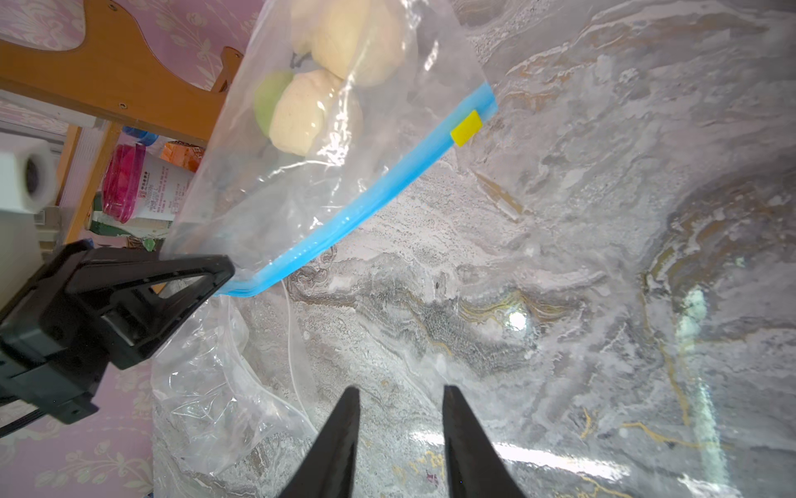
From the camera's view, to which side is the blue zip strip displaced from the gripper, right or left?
left
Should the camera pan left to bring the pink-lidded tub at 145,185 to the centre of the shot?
yes
